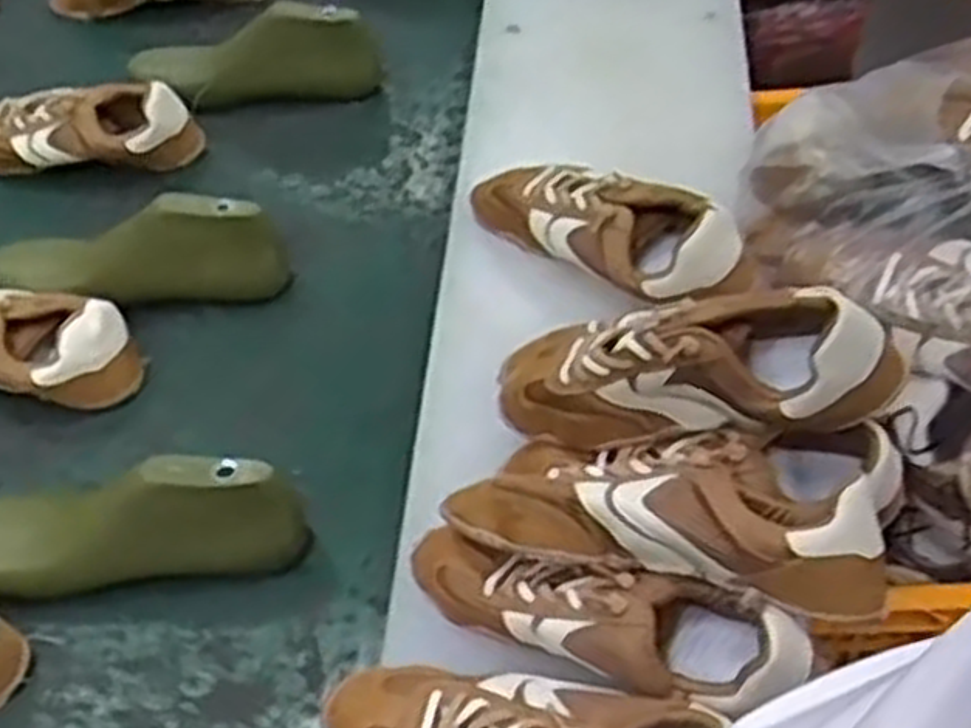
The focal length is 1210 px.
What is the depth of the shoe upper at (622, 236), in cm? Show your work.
Edges: (469, 199), (752, 263)
True size ≈ 21.1 cm
Apparent size = √((752 − 469)² + (263 − 199)²) = 290 px
Depth = focal length × true size / apparent size = 1210 × 21.1 / 290 = 88.0 cm
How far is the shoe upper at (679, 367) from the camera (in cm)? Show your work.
Edges: (499, 383), (903, 357)
True size ≈ 24.1 cm
Apparent size = √((903 − 499)² + (383 − 357)²) = 405 px
Depth = focal length × true size / apparent size = 1210 × 24.1 / 405 = 72.0 cm
